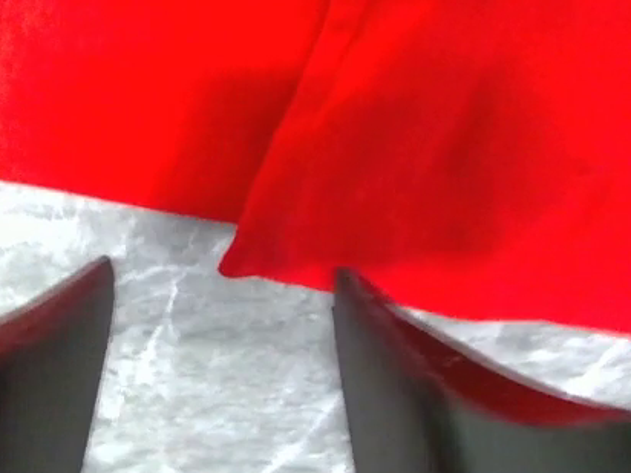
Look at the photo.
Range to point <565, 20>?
It's 14.8 cm away.
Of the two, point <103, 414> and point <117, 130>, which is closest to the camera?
Looks like point <117, 130>.
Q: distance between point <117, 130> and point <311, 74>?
I get 5.1 cm.
